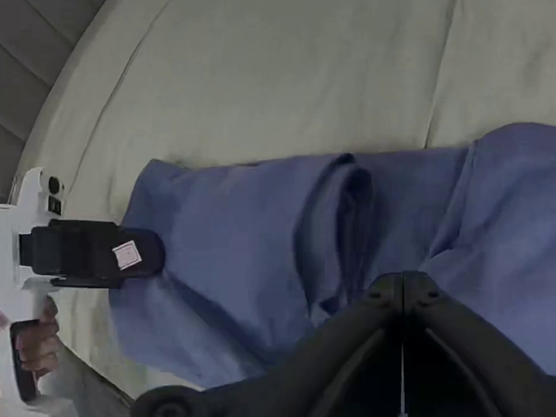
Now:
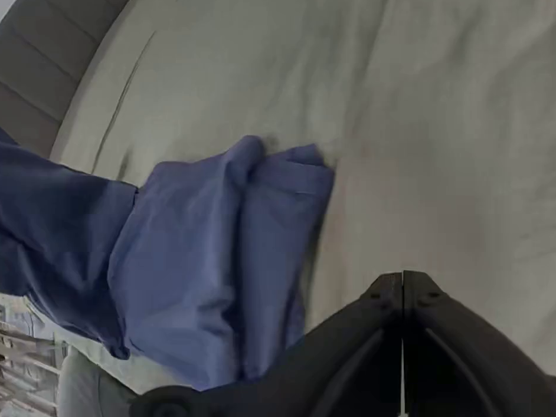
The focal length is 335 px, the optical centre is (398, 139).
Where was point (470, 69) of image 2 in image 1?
[542, 96]
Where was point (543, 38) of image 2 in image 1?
out of view
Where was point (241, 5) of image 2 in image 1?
out of view
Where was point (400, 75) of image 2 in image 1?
[470, 92]
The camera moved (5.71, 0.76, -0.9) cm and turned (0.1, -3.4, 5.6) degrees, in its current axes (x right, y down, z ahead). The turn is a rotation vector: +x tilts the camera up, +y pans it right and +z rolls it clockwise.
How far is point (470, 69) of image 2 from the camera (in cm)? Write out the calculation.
Same point in image 1: (542, 96)
Lens distortion: too large to triangulate
Depth by eye ≈ 21.1 cm
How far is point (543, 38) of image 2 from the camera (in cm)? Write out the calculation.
Same point in image 1: out of view, so can't triangulate
Depth by eye ≈ 20.2 cm
